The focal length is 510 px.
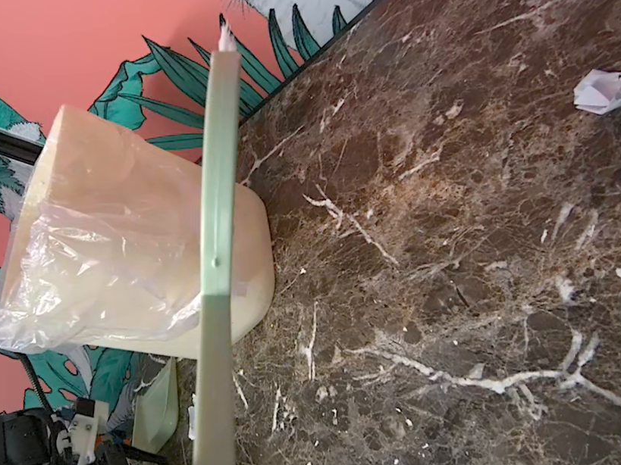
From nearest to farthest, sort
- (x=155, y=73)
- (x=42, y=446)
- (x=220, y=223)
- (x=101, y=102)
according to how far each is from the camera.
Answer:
1. (x=220, y=223)
2. (x=42, y=446)
3. (x=155, y=73)
4. (x=101, y=102)

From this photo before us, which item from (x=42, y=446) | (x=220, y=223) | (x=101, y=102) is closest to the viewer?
(x=220, y=223)

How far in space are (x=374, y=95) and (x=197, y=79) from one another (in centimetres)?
31.8

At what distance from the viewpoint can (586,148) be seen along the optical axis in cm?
35.6

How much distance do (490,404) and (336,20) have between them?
455mm

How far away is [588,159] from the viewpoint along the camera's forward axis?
13.98 inches

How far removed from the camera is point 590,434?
0.315 metres

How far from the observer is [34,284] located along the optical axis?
40.7cm

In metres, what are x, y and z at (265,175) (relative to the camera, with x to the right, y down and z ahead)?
(-0.064, -0.069, 0.667)

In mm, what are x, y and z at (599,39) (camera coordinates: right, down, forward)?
(178, -116, 368)

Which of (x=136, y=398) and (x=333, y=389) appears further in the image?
(x=136, y=398)

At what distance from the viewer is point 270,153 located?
26.50 inches

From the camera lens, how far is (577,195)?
1.163ft

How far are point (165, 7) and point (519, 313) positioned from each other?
51.1 cm

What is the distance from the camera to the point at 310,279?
537 millimetres

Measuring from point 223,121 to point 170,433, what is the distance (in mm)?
659

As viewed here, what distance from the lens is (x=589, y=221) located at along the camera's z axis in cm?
34.5

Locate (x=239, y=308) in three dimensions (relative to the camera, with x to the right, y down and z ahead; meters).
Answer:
(-0.081, 0.078, 0.553)

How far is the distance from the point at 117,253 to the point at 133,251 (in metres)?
0.014

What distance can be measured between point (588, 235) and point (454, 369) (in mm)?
117

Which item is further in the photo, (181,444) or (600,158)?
(181,444)

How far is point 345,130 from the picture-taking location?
0.555 meters

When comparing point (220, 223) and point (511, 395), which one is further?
point (511, 395)
